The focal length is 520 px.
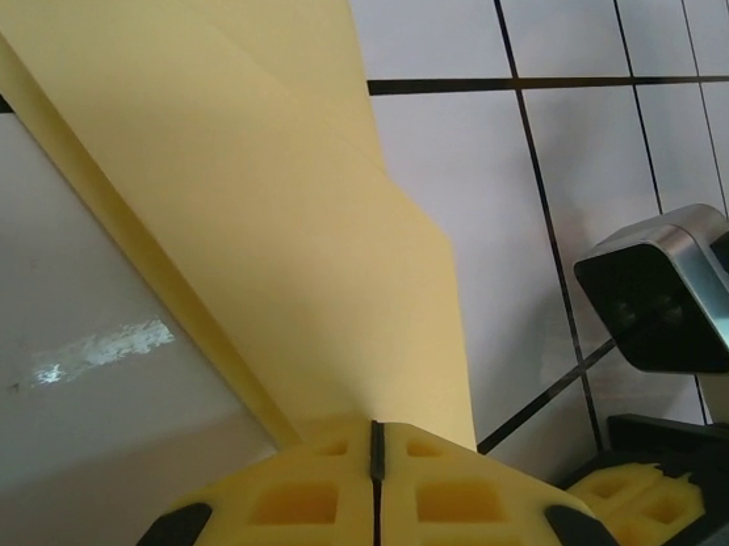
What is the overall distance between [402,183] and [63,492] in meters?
0.095

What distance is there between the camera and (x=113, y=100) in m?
0.088

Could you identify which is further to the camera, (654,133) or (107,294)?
(654,133)

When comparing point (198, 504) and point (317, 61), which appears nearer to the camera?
point (198, 504)

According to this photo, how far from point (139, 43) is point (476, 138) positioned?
0.316 feet

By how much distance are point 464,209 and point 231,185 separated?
7.2 centimetres

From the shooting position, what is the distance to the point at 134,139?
0.090 metres

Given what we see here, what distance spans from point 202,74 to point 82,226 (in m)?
0.037

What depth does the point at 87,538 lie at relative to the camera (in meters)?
0.082

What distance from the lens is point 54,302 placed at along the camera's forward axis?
0.081 m

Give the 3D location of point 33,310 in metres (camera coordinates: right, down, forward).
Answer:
(-0.050, 0.006, 0.079)

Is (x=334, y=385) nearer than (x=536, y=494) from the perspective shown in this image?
No

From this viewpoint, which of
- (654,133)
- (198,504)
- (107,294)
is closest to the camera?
(198,504)

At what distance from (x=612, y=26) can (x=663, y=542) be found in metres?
0.209

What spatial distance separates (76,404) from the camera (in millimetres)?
82

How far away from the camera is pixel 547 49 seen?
0.186 metres

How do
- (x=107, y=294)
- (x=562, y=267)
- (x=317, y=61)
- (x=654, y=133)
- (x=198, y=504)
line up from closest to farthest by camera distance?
1. (x=198, y=504)
2. (x=107, y=294)
3. (x=317, y=61)
4. (x=562, y=267)
5. (x=654, y=133)

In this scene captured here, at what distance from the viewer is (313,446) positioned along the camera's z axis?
0.268ft

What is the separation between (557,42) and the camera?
19.2 centimetres

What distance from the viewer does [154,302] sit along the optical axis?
91mm

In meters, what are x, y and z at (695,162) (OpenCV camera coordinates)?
(0.182, -0.061, 0.280)

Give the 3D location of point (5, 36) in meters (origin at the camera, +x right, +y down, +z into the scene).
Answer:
(-0.056, -0.037, 0.079)

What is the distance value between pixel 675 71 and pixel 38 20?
301mm
